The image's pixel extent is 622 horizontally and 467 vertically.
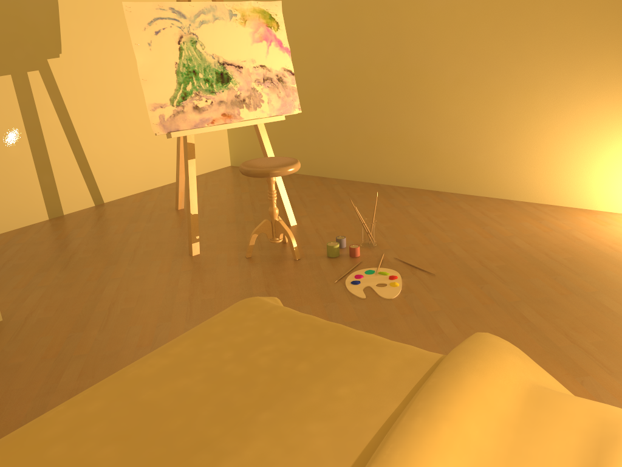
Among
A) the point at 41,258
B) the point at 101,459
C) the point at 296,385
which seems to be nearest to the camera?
the point at 101,459

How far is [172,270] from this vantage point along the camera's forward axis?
10.1 ft

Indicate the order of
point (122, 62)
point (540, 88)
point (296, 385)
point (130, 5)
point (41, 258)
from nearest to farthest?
1. point (296, 385)
2. point (130, 5)
3. point (41, 258)
4. point (540, 88)
5. point (122, 62)

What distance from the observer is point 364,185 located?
15.1ft

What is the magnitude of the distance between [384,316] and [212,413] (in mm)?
1357

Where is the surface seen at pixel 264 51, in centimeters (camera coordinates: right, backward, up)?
(-30, -344, 116)

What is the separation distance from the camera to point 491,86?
3.83 metres

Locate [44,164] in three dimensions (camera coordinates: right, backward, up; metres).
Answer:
(-2.01, -4.05, 0.52)

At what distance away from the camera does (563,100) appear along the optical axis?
11.7 feet

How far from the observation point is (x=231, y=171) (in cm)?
540

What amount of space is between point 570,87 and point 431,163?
3.71ft

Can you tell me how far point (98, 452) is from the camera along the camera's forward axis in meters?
1.10

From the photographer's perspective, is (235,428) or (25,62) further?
(25,62)

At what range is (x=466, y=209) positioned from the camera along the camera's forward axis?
384 cm

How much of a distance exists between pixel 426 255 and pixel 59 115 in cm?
295

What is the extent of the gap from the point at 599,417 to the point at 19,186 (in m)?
3.99

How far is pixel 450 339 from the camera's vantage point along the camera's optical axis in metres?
2.22

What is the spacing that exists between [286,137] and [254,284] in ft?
8.35

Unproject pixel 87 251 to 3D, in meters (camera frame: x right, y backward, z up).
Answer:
(-1.43, -3.44, -0.11)

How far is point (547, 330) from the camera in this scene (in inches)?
88.6

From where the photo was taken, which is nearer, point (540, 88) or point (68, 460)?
point (68, 460)

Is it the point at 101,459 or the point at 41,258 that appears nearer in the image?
the point at 101,459

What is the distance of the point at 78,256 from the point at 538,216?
3.00m
